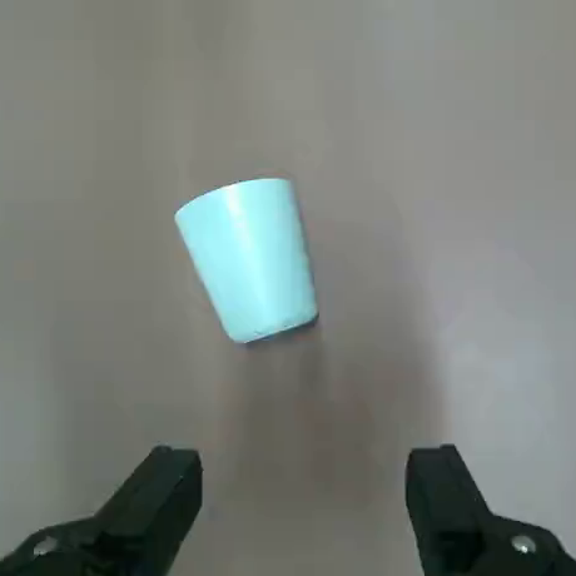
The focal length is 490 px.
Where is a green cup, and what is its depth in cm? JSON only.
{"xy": [249, 261], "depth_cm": 27.2}
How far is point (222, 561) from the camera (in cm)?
31.2
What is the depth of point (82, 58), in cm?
36.8
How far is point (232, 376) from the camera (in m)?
0.32
